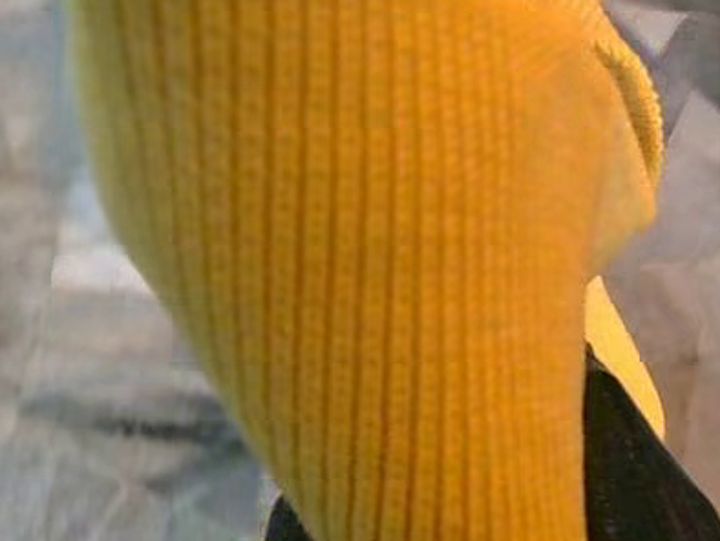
depth to the surface at x=618, y=470:
6.3 centimeters
the surface at x=675, y=240 z distance from camera:
85.9 centimeters
range to the surface at x=147, y=523:
70.8 centimeters
the surface at x=232, y=532 depth (from camera):
70.0 centimeters
sensor-to-surface at x=24, y=211 distance:
91.3 centimeters
lens-to-surface at x=706, y=42 distance:
102.7 centimeters
the surface at x=159, y=42 depth value:
5.4 centimeters
spatial distance the surface at x=24, y=211 to the surface at x=147, y=523:
42.2 centimeters
